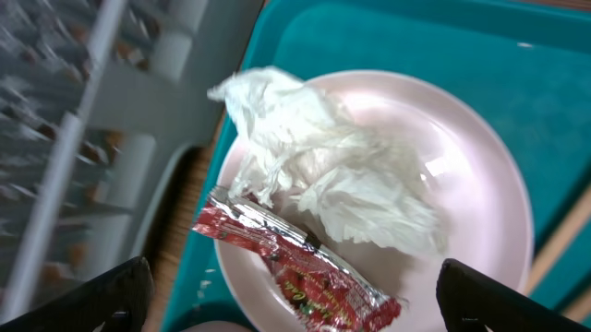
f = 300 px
Would you say the spot at pixel 258,27 or the spot at pixel 422,100 is farther from the camera?
Answer:
The spot at pixel 258,27
Which of the spot at pixel 151,101 and the spot at pixel 156,235 is at the greater distance from the camera?
Answer:
The spot at pixel 156,235
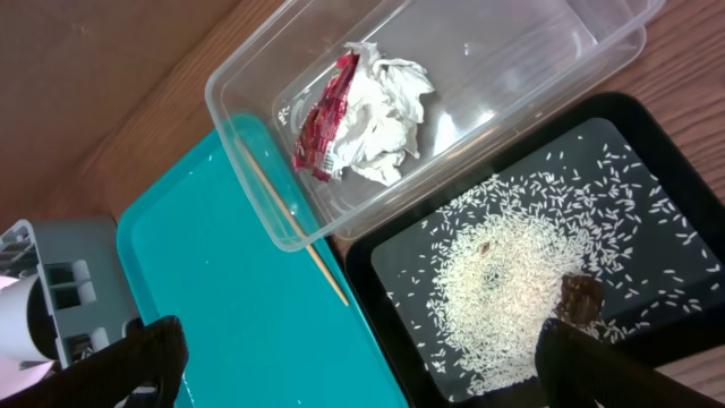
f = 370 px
Would you say the spot at pixel 229,278 or the spot at pixel 552,200 is farther from the camera?
Answer:
The spot at pixel 229,278
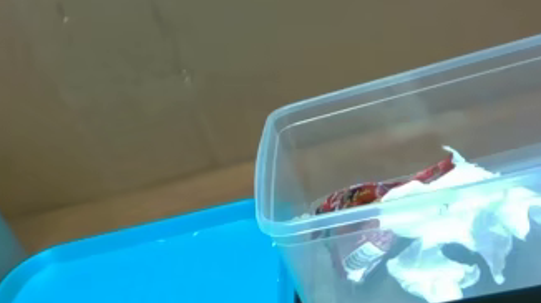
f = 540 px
Would you say the spot at pixel 410,141 or the spot at pixel 234,134 is farther from the camera?
Answer:
The spot at pixel 234,134
